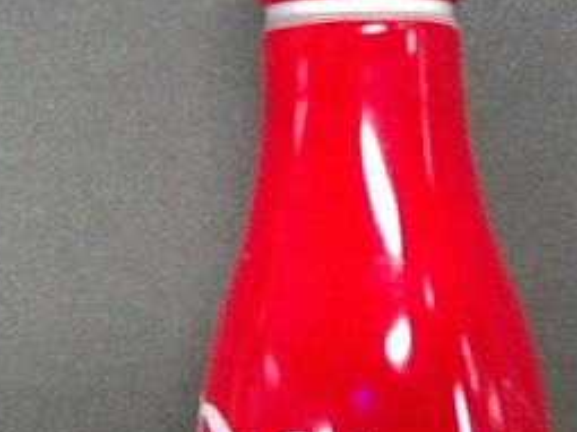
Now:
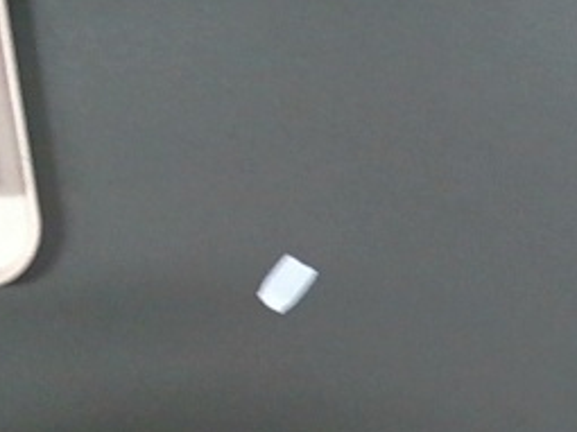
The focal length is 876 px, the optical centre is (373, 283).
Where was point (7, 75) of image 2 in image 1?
out of view
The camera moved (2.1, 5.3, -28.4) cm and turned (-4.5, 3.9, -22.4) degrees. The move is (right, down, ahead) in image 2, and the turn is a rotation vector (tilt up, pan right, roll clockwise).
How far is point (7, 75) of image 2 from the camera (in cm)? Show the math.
In image 1: out of view, so can't triangulate
Depth ~ 42.6 cm
